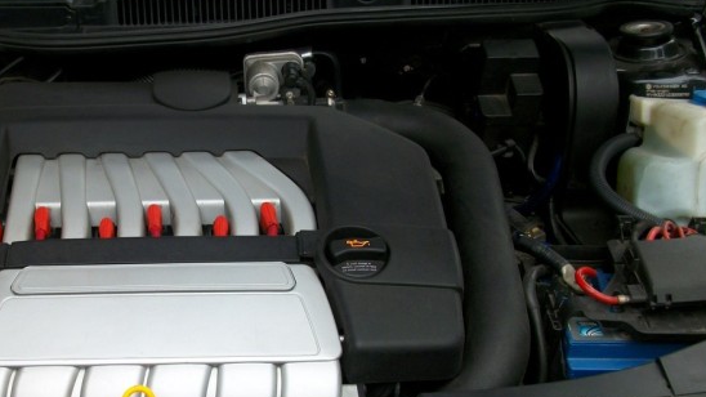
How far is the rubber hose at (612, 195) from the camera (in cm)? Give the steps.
Edge pixels: (624, 132), (649, 225)
Physical size ~ 11.9 cm
Size in the image = sqrt((649 - 624)**2 + (225 - 132)**2) = 96 px
Focal length ~ 1010 px
Distance = focal length * physical size / size in the image = 1010 * 11.9 / 96 = 125.2 cm
